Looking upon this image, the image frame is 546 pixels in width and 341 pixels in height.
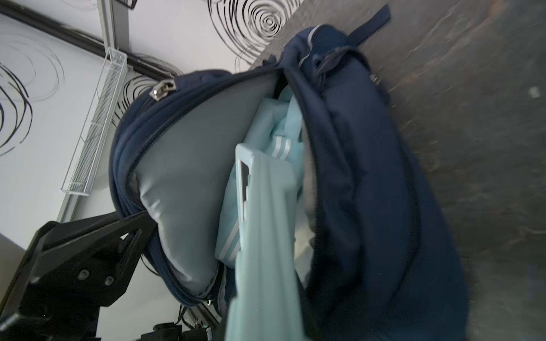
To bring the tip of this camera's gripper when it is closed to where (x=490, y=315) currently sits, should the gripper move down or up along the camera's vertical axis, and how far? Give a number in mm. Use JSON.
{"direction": "down", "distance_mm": 46}

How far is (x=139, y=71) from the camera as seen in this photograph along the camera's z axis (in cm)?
74.5

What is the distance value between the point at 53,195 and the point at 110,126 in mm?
249

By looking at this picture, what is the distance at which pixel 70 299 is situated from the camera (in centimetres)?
15.8

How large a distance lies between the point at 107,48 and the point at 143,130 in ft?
2.50

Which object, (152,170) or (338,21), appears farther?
(338,21)

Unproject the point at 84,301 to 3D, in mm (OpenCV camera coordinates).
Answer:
(-158, 108, 164)

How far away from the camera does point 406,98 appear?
21.2 cm

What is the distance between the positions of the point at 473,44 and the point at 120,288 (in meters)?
0.39

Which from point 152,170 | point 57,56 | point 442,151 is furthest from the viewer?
point 57,56

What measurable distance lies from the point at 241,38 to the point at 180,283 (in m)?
0.67

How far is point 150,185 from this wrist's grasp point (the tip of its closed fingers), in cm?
11.6

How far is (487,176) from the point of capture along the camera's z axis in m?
0.15

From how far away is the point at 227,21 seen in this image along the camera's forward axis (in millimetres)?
577

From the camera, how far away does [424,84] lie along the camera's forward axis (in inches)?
7.86

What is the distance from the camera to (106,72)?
0.66 m

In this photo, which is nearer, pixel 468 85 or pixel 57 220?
pixel 468 85

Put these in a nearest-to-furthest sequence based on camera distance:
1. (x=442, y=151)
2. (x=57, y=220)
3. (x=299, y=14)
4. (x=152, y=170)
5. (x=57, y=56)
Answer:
1. (x=152, y=170)
2. (x=442, y=151)
3. (x=299, y=14)
4. (x=57, y=220)
5. (x=57, y=56)

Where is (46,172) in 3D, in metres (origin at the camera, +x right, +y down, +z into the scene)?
(-0.654, 0.009, 0.563)

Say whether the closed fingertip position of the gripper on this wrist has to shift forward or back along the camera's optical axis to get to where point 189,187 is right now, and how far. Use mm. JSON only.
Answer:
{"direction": "forward", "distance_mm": 79}

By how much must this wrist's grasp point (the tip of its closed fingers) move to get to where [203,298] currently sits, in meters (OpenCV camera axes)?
(-0.065, 0.075, 0.103)

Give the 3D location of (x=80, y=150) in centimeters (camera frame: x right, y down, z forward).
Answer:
(-57.8, -5.5, 58.8)

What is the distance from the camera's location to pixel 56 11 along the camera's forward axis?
23.09 inches

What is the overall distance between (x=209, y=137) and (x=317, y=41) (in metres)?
0.17

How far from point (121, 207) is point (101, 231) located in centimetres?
2.2

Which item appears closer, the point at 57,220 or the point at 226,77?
the point at 226,77

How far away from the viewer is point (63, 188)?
551 millimetres
